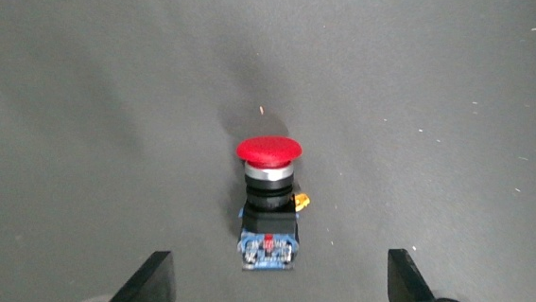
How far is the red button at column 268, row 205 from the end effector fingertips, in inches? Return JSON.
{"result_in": 2.2}
